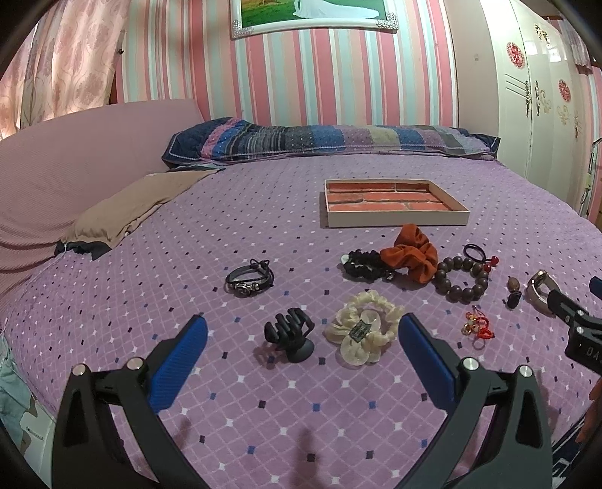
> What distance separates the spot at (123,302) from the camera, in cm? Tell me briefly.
From the lens, the spot at (123,302) is about 29.6 cm away.
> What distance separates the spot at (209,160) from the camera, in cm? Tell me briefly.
From the lens, the spot at (209,160) is about 125.3 cm away.
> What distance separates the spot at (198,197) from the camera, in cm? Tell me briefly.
From the lens, the spot at (198,197) is about 74.5 cm away.
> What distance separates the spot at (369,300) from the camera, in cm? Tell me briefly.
From the lens, the spot at (369,300) is about 24.9 cm away.
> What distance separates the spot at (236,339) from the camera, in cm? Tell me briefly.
From the lens, the spot at (236,339) is about 24.7 cm away.
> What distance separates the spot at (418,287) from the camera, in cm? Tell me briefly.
From the lens, the spot at (418,287) is about 29.4 cm away.
